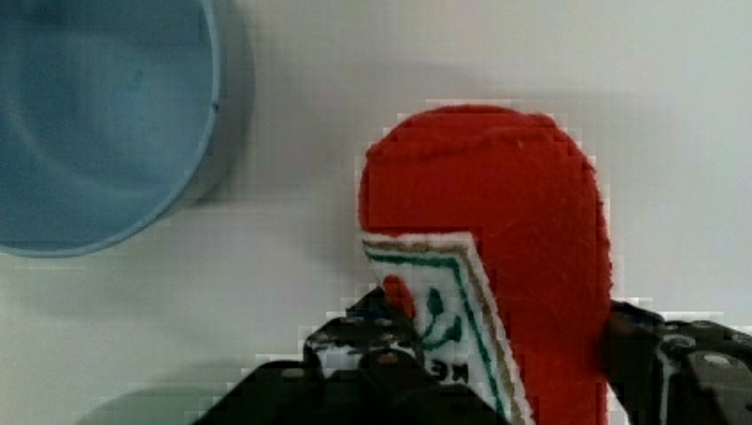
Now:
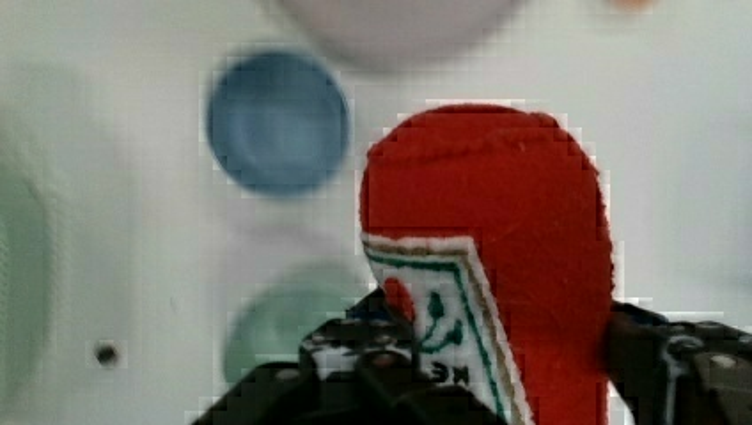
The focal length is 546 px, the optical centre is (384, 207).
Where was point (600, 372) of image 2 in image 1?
on the gripper
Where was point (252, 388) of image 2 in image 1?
on the gripper
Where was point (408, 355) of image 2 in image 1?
on the gripper
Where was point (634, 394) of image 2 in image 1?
on the gripper
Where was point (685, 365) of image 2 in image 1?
on the gripper
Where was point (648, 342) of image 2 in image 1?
on the gripper
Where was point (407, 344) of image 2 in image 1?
on the gripper
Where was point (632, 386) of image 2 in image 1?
on the gripper
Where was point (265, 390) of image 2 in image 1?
on the gripper
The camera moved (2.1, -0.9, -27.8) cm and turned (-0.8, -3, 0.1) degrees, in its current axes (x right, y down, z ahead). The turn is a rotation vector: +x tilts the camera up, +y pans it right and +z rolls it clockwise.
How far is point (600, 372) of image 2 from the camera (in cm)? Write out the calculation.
Match in image 1: it moves with the camera, so can't triangulate
Estimated depth ≈ 14.7 cm
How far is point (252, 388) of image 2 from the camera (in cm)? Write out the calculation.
Match in image 1: it moves with the camera, so can't triangulate
Estimated depth ≈ 9.9 cm
